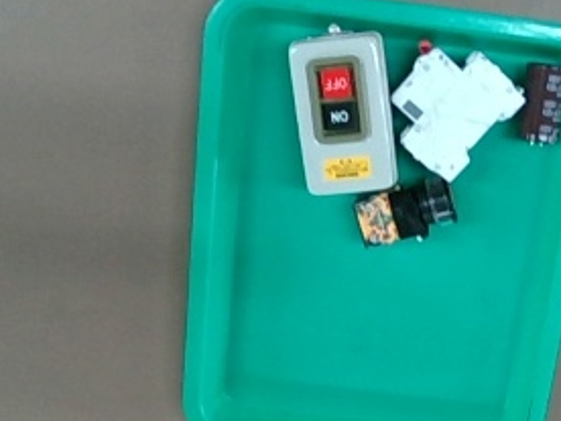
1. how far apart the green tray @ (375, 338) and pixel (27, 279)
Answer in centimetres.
26
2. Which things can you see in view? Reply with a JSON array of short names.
["green tray", "grey box with two buttons", "white circuit breaker", "black and orange switch part", "dark brown cylinder"]
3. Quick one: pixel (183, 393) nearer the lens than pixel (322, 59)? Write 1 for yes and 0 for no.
0
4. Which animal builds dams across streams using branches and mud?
The beaver
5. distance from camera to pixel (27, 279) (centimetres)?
61
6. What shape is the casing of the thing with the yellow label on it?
It is a rectangle with rounded corners.
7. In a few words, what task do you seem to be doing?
Perhaps picking or sorting electrical parts
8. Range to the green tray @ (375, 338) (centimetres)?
58
